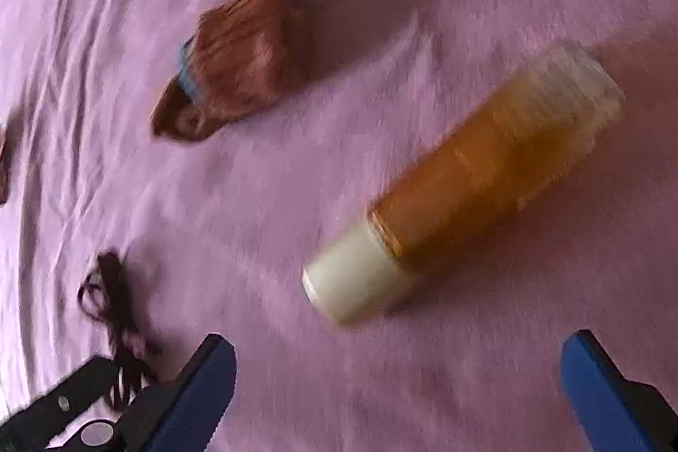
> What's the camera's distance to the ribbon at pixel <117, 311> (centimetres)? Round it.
About 24 centimetres.
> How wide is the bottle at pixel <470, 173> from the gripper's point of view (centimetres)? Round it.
About 3 centimetres.
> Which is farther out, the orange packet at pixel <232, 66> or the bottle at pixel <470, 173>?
That would be the orange packet.
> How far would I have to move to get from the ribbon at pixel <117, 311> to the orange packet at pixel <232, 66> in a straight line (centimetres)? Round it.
Straight line: 18 centimetres.
